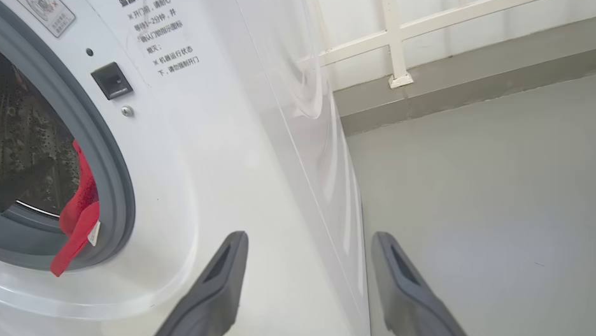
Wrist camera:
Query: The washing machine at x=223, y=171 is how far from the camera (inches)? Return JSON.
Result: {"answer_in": 8.4}
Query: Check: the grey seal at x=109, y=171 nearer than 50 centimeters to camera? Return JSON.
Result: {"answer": true}
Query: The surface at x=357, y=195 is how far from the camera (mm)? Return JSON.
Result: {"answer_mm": 601}
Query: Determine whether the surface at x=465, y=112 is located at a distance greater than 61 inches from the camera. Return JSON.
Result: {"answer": false}
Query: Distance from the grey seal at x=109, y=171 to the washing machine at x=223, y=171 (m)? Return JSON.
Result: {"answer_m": 0.102}
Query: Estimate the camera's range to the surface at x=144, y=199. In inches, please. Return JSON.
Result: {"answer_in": 10.2}
